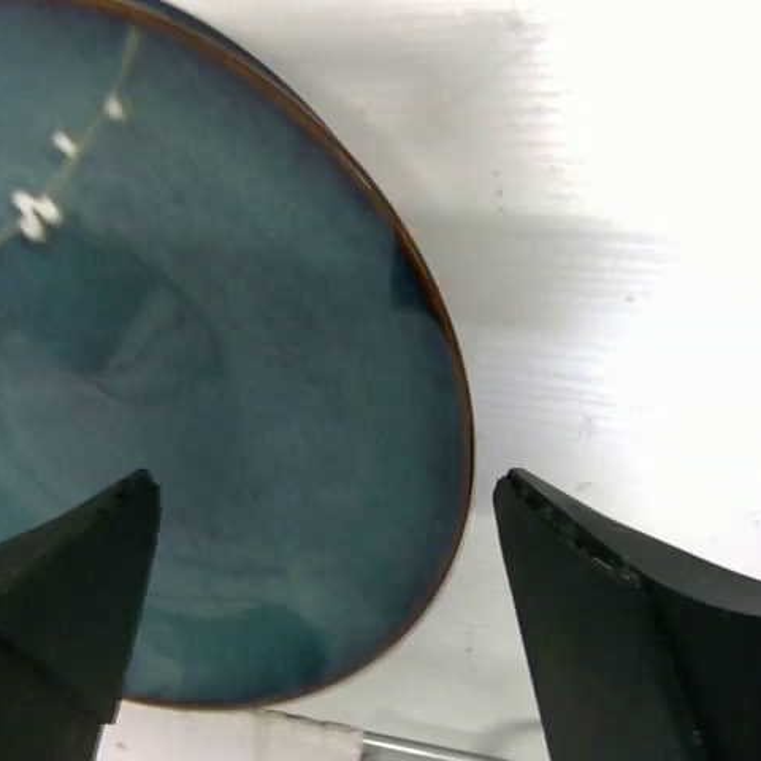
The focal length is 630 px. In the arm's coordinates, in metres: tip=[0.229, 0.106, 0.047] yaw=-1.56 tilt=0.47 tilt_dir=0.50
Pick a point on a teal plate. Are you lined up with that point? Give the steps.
Teal plate: at (105, 257)
Spot straight below the gripper: (371, 374)
Error right in the image ≈ -0.075 m
Error up in the image ≈ 0.042 m
Image right, in the arm's axes = (cos(yaw), sin(yaw)) = (cos(-1.56), sin(-1.56)) = (0.011, -1.000)
Image up, in the arm's axes = (-sin(yaw), cos(yaw)) = (1.000, 0.011)
Move = error right × image right + error up × image up = -0.075 × (0.011, -1.000) + 0.042 × (1.000, 0.011) = (0.041, 0.075) m
New position = tip + move = (0.229, 0.106) + (0.041, 0.075) = (0.270, 0.181) m
Length of the move = √(0.041² + 0.075²) = 0.085 m
Lined up (within 0.02 m)? 0.085 ≥ 0.02, so no
